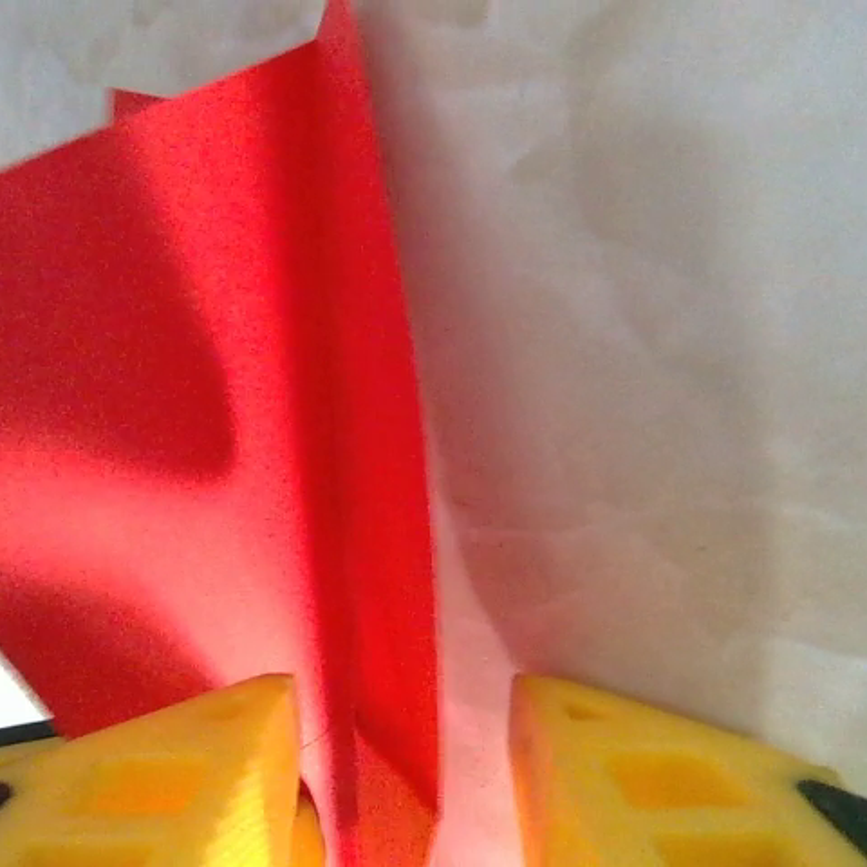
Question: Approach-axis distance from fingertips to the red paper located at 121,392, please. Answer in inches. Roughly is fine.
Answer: Around 1 in to go.

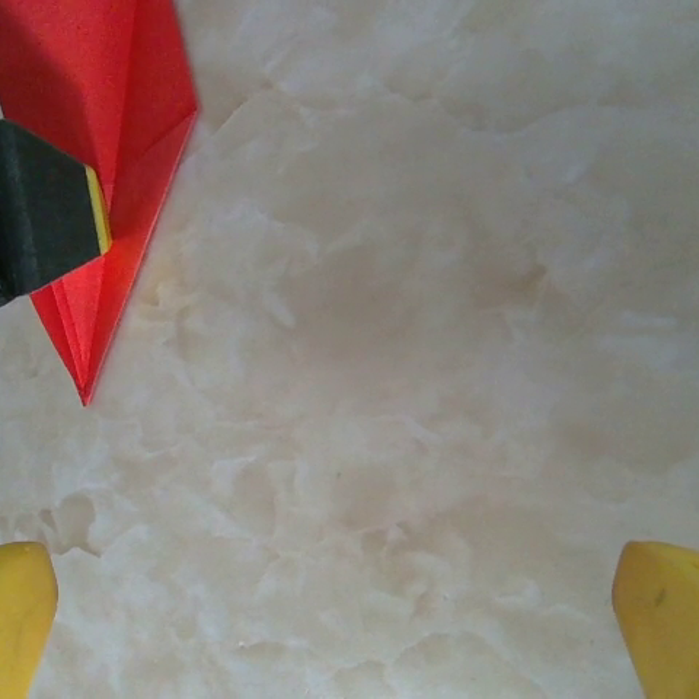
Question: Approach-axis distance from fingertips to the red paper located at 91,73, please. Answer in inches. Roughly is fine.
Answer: Around 9 in to go.

